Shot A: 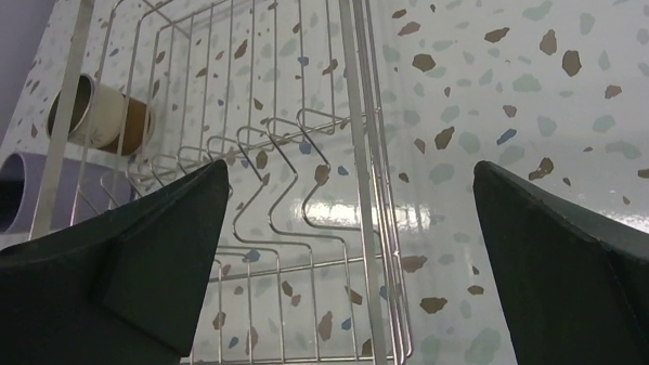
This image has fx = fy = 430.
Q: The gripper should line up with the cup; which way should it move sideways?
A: Left.
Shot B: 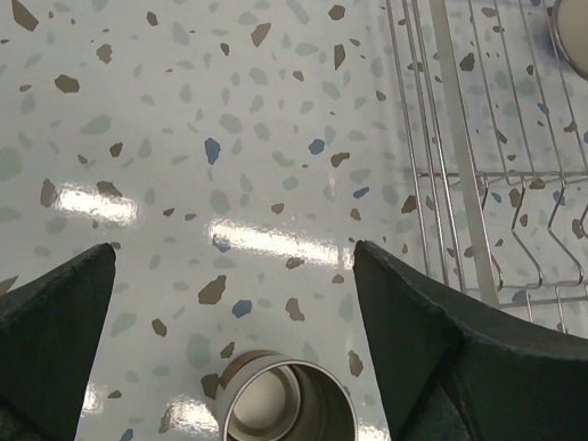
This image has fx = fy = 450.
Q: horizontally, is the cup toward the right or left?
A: Right.
